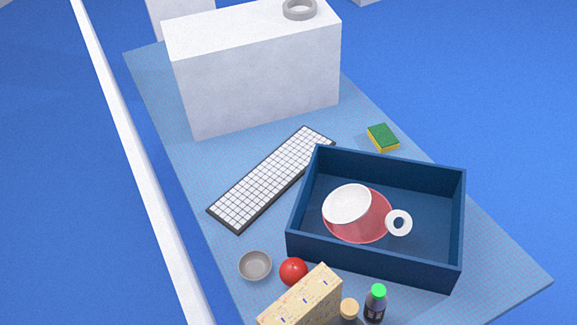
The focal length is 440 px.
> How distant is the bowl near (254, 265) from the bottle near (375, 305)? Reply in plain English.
Approximately 0.33 m.
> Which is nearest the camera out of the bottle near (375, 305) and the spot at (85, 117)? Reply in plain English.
The bottle near (375, 305) is closest.
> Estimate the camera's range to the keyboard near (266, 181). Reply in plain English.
It's 1.28 m away.
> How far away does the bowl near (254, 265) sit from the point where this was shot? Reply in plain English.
It's 1.11 m away.
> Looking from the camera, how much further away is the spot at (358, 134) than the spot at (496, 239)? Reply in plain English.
The spot at (358, 134) sits 0.28 m further back.
